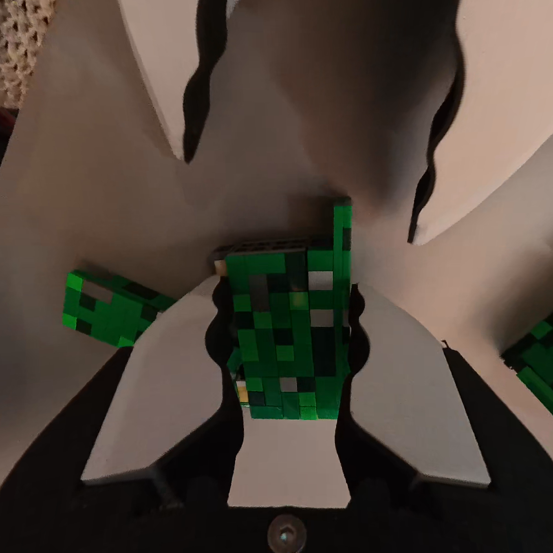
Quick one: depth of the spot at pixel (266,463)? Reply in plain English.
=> Somewhere near 20.6 cm.
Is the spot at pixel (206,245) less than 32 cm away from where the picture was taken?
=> yes
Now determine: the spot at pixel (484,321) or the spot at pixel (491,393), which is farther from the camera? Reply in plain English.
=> The more distant is the spot at pixel (484,321).
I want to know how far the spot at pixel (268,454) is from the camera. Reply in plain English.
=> I'd estimate 20.3 cm.
